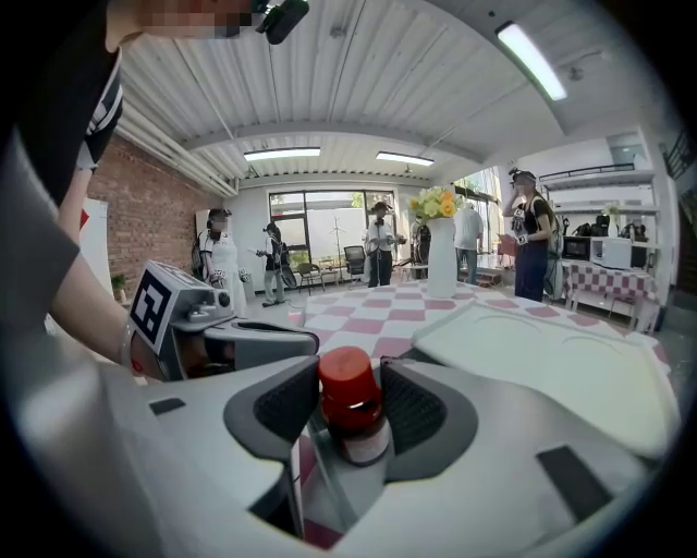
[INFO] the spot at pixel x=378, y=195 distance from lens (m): 4.35
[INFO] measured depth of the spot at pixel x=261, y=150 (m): 1.99
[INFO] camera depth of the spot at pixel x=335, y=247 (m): 4.45
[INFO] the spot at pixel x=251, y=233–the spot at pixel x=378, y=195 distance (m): 3.58
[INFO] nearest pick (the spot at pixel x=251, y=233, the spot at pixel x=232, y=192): spot at pixel x=232, y=192
